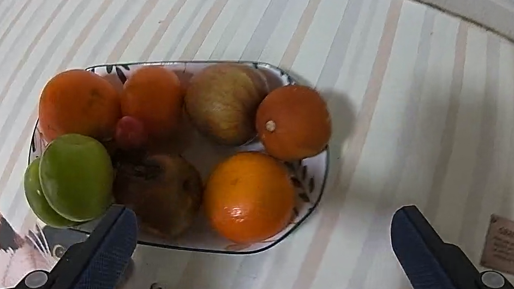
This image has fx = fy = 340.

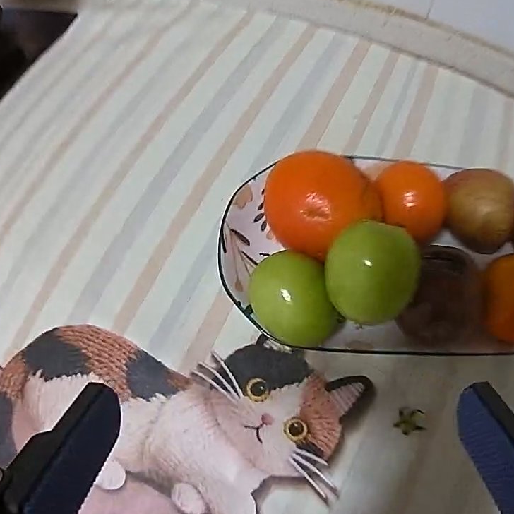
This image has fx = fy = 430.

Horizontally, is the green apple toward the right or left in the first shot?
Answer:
left
